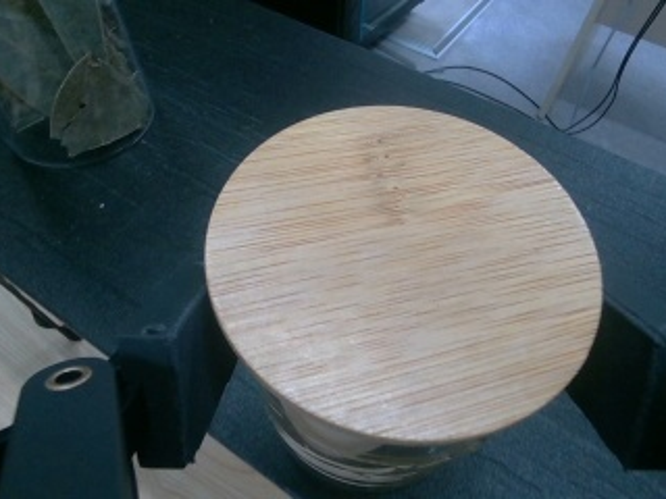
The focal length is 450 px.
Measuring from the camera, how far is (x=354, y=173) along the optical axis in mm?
85

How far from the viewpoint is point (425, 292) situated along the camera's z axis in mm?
72

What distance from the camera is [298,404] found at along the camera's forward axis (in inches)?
2.47

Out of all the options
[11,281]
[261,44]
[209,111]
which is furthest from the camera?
[261,44]

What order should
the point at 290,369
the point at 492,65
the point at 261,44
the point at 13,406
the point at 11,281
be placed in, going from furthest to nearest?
the point at 492,65 > the point at 13,406 > the point at 261,44 > the point at 11,281 > the point at 290,369

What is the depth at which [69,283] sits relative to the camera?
15.7 centimetres

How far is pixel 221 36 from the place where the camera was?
0.233m

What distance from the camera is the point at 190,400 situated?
74 millimetres

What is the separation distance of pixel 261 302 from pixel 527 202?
5.1 centimetres

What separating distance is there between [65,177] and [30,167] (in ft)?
0.055

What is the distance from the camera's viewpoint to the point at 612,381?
0.077 meters

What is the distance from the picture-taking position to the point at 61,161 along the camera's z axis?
0.597 feet

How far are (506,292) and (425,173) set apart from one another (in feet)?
0.089

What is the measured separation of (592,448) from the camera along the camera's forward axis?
131 mm

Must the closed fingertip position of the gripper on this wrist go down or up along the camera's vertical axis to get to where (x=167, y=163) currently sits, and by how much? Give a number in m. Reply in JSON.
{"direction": "up", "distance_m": 0.044}

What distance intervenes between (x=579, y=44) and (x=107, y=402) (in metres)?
1.624

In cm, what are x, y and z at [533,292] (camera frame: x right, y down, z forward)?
(3.3, 0.7, 7.3)

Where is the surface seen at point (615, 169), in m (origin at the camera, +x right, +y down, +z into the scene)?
(0.123, -0.035, 0.192)

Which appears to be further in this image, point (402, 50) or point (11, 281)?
point (402, 50)

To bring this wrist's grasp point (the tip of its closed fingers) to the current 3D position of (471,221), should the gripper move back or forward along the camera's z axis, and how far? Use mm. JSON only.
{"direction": "back", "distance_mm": 32}

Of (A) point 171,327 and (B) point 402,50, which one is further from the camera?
(B) point 402,50

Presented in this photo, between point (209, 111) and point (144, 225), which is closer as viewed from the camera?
point (144, 225)

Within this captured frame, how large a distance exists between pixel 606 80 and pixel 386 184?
1.879m

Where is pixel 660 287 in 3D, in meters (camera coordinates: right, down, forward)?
(0.121, 0.014, 0.161)

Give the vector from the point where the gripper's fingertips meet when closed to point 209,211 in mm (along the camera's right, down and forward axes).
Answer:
(-60, -23, 62)

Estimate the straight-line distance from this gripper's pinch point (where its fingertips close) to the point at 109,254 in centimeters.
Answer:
10.6

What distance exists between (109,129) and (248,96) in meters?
0.061
